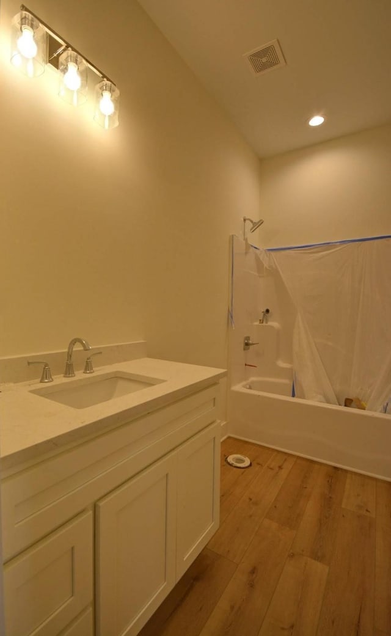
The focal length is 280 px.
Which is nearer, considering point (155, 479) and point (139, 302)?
point (155, 479)

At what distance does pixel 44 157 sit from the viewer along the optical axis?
1.11m

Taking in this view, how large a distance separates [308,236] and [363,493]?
2187mm

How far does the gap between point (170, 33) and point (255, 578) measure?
290 centimetres

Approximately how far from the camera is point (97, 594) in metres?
0.73

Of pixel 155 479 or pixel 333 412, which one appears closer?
pixel 155 479

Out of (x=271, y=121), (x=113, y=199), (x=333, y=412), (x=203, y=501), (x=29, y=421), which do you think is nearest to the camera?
(x=29, y=421)

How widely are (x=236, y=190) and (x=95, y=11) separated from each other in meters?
1.53

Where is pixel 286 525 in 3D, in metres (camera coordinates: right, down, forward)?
(0.48, 1.11, 1.49)

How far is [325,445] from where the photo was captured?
82.4 inches

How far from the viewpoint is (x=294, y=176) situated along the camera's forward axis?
288 centimetres

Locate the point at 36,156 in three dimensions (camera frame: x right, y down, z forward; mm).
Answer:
(-616, -624, 1082)

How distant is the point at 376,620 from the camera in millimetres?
1040

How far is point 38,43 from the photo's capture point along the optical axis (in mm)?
1009

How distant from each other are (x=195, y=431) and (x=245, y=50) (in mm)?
2282

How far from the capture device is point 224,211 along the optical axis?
2373mm

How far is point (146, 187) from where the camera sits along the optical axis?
160cm

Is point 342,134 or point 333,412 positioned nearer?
point 333,412

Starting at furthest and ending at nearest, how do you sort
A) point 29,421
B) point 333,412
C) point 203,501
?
point 333,412, point 203,501, point 29,421

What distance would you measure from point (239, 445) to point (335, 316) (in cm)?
143

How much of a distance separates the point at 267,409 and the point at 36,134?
2.27m

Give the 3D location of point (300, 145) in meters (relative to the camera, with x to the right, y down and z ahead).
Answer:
(1.06, -1.73, 2.80)

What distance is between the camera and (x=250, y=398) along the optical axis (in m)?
2.38
